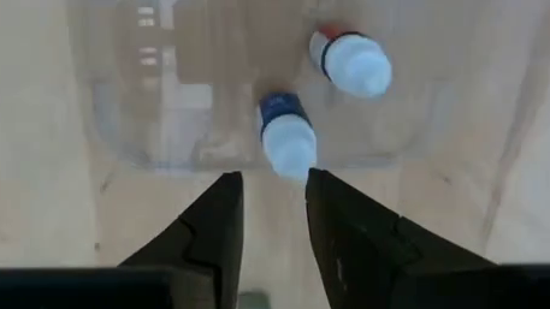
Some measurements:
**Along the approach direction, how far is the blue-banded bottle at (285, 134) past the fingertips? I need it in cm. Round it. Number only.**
2

